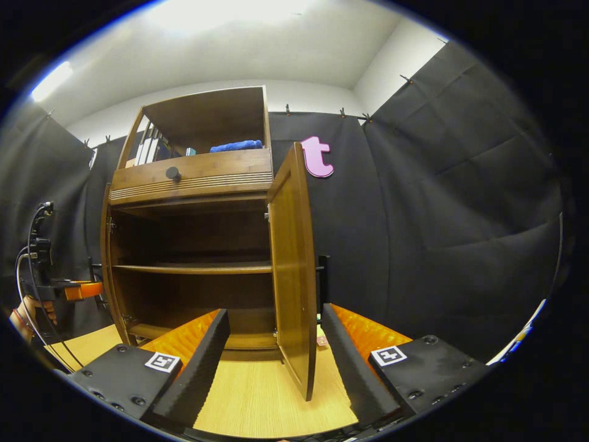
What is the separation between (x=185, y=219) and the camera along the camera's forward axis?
0.836 metres

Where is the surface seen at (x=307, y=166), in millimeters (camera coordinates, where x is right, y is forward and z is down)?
(79, 1104, -363)

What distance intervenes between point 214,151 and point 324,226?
705mm

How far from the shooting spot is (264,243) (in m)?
0.855

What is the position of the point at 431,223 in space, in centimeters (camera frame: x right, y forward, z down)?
(65.6, 77.2, 0.6)

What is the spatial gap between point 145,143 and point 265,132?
518 millimetres

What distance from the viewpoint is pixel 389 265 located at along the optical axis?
39.89 inches

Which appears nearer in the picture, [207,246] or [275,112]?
[207,246]

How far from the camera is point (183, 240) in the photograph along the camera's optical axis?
2.695 feet

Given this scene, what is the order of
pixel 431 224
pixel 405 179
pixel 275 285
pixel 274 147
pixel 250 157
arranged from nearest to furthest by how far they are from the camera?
pixel 275 285
pixel 250 157
pixel 431 224
pixel 405 179
pixel 274 147

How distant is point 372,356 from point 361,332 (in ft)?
0.111

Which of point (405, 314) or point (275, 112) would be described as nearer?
point (405, 314)

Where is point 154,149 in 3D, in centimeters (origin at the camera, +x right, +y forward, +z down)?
(-54.2, 58.4, -33.3)

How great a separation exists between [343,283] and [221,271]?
29.22 inches

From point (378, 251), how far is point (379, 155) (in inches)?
27.21

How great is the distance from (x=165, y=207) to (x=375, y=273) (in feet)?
3.547

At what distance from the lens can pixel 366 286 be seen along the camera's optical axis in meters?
0.997

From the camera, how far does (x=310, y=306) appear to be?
0.230m

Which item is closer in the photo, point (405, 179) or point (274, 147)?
point (405, 179)

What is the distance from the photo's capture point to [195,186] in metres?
0.510

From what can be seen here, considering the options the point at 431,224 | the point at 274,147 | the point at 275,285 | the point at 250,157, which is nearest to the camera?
the point at 275,285

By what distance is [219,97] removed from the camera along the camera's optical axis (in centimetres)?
70.1

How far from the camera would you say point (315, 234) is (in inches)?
41.20
